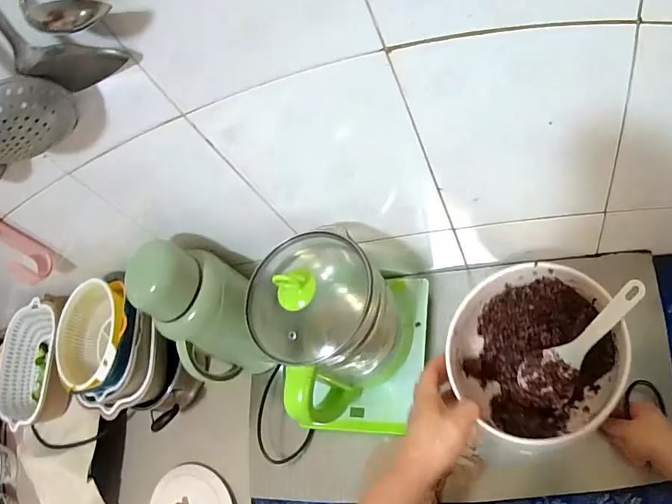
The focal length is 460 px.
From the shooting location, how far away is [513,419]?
449 mm

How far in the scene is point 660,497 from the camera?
0.432 meters

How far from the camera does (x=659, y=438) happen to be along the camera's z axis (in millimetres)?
378

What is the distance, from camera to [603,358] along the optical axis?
0.453m

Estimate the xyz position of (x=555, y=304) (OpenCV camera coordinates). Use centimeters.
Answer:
(25.0, 5.7, 48.2)

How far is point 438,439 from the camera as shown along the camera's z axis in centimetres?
38.8

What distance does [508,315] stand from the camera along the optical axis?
509mm

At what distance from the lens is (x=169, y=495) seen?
679 mm

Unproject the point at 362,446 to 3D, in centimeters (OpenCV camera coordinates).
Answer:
(2.9, 27.9, 62.5)

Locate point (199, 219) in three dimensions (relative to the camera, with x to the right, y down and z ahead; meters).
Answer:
(-0.198, -0.051, 0.644)

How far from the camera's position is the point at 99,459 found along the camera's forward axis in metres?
0.716

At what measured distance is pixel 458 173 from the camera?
1.561 feet
